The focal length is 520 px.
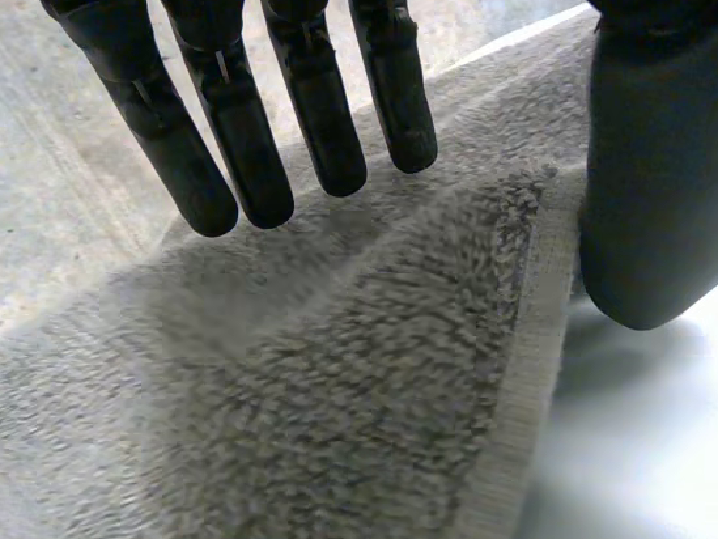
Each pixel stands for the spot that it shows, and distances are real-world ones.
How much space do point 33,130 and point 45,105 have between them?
0.03 metres

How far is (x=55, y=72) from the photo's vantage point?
48.6 centimetres

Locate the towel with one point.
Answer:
[319, 398]

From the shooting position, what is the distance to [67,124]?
0.49m

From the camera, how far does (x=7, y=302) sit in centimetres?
47.1

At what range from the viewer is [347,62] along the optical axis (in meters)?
0.68

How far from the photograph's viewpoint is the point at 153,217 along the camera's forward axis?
0.54 metres

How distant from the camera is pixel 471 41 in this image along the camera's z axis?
813 mm

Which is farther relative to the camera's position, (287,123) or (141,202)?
(287,123)

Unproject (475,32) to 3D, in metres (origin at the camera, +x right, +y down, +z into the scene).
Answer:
(0.190, -0.387, 0.819)

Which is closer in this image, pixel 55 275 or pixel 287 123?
pixel 55 275

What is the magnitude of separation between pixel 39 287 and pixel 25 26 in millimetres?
240

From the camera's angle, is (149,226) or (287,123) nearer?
(149,226)

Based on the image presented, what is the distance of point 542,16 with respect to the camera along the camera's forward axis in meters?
0.92

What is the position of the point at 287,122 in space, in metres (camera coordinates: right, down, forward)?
(-0.088, -0.181, 0.628)

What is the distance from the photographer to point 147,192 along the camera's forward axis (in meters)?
0.54

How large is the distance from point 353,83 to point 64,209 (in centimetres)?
38.5

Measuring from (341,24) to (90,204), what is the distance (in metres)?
0.39
